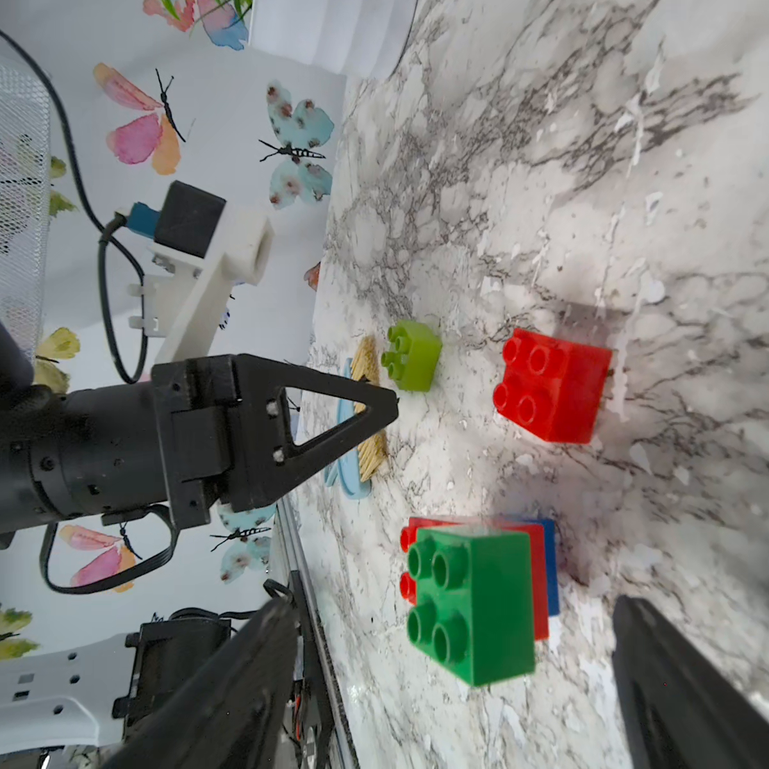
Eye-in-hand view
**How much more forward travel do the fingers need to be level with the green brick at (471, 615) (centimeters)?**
0.8 cm

